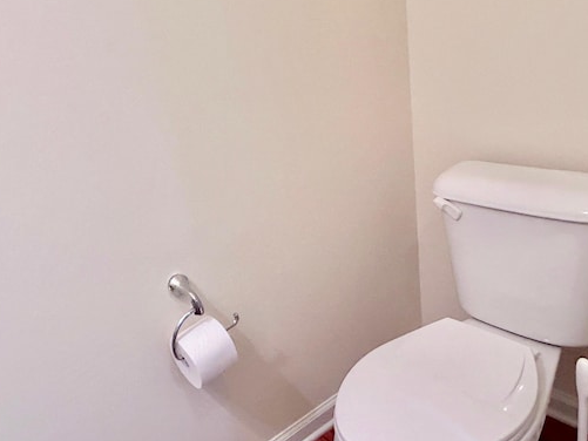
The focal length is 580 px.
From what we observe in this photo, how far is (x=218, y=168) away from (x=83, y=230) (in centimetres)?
33

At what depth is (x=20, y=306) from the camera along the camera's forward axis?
1.06 metres

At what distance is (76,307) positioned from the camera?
1.13 m

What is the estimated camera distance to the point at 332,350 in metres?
1.66

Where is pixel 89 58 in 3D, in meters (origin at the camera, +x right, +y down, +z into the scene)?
(-0.38, -0.30, 1.05)

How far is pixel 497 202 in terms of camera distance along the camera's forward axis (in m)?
1.30

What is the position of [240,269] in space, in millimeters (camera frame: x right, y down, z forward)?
(-129, 116, 1382)

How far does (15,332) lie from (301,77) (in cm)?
83

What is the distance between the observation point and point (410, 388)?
1.18m

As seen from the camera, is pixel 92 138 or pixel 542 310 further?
pixel 542 310

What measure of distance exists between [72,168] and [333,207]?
27.8 inches

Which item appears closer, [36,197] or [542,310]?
[36,197]

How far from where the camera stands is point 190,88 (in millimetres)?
1198

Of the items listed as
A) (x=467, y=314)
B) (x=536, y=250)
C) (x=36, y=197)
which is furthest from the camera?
(x=467, y=314)

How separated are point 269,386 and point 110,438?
443 mm

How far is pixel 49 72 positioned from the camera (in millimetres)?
1012

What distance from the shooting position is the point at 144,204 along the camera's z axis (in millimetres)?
1184

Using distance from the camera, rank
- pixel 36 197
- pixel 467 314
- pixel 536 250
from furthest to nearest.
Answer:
pixel 467 314
pixel 536 250
pixel 36 197

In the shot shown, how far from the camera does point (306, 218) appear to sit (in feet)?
4.89

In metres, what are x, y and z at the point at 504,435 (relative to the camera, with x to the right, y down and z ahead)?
(0.37, 0.38, 1.05)

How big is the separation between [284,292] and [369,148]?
45 cm

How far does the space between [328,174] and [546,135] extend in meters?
0.52

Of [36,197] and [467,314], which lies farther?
[467,314]
